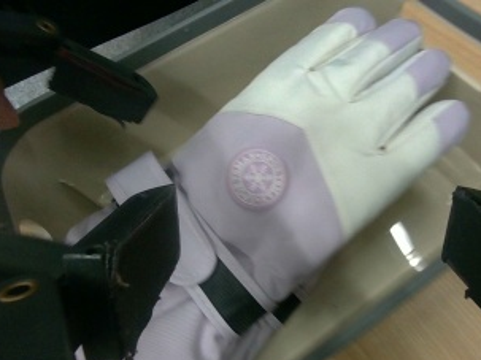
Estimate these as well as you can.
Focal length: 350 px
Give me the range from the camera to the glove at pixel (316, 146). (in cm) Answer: around 17.0 cm
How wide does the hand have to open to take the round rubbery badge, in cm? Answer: around 2.7 cm
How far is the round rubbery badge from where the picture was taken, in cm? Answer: around 16.5 cm
